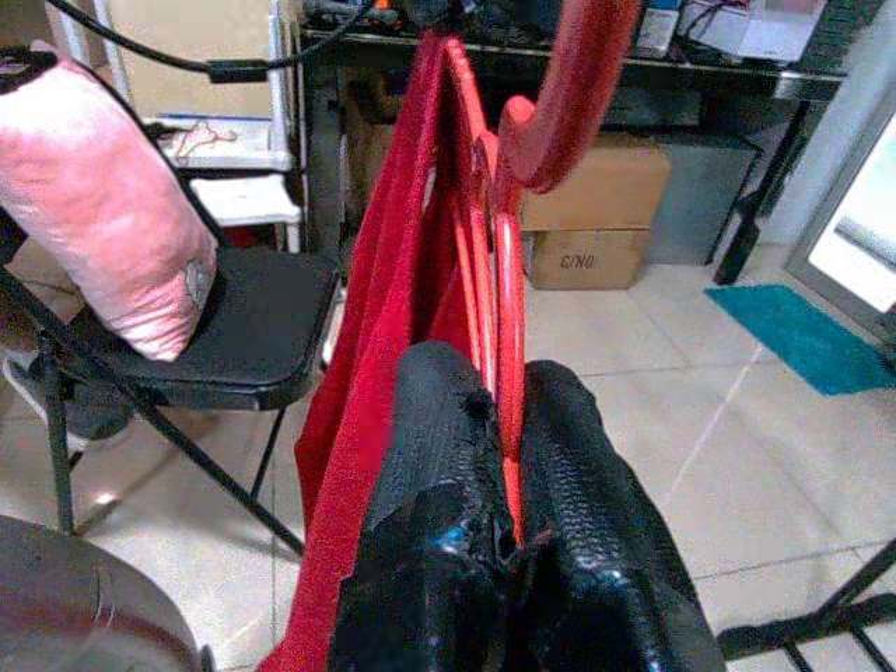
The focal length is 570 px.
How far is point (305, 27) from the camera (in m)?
1.20
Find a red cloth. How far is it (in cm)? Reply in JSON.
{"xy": [406, 293], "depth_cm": 16.0}
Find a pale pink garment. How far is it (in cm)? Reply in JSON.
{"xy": [88, 185], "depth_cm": 70.4}
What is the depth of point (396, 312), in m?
0.16
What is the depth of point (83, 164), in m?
0.69
